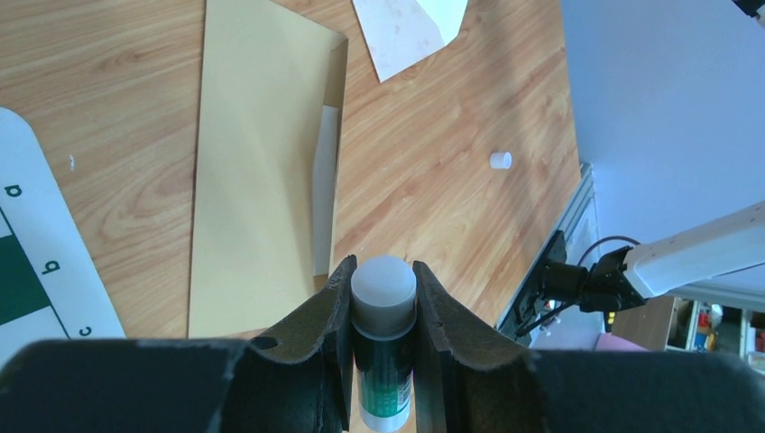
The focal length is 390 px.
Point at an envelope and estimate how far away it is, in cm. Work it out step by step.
Location: (274, 58)
Edge pixels: (197, 166), (313, 173)
Apparent size = √((313 − 197)² + (173 − 166)²) = 116 px
Real size ≈ 8.2 cm
Depth = focal length × real size / apparent size = 390 × 8.2 / 116 = 27.6 cm
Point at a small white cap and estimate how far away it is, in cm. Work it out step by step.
Location: (383, 281)
Edge pixels: (383, 255), (383, 338)
Apparent size = 338 − 255 = 83 px
Real size ≈ 2.3 cm
Depth = focal length × real size / apparent size = 390 × 2.3 / 83 = 10.8 cm
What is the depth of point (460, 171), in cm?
44.4
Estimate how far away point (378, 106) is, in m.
0.339
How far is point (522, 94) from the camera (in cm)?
54.7
